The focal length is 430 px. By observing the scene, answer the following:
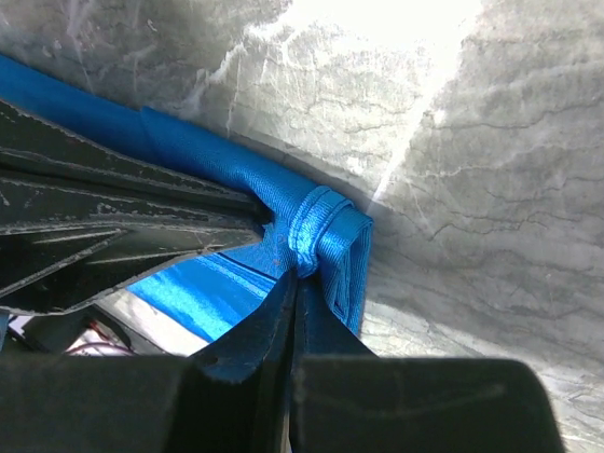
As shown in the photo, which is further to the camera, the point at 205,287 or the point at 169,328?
the point at 169,328

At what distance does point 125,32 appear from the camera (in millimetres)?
118

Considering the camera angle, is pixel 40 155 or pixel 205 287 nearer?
pixel 40 155

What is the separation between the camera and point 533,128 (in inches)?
2.82

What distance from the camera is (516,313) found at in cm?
10.6

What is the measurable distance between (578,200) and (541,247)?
15 mm

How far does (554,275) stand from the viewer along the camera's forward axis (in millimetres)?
90

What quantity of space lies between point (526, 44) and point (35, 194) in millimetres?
106

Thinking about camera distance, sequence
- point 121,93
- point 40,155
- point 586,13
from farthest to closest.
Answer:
point 121,93 → point 40,155 → point 586,13

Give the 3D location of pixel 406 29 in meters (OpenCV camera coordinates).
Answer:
(0.018, -0.034, 0.073)

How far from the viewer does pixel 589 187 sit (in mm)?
73

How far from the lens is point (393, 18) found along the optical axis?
73mm

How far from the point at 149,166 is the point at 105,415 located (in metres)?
0.092

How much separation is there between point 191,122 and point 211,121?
0.033ft

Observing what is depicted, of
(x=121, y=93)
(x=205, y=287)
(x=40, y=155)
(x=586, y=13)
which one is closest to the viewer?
(x=586, y=13)

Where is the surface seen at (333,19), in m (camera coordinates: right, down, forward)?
(0.006, -0.039, 0.079)

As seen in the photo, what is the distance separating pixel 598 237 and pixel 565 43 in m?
0.038

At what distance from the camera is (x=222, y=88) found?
11.1 cm

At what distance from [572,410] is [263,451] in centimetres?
10.5

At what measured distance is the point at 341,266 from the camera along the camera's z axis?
112 mm

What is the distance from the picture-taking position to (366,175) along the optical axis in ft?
0.337

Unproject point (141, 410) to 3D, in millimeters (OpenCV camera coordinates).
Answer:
(-12, 14, 32)

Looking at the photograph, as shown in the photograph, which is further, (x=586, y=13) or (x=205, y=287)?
(x=205, y=287)
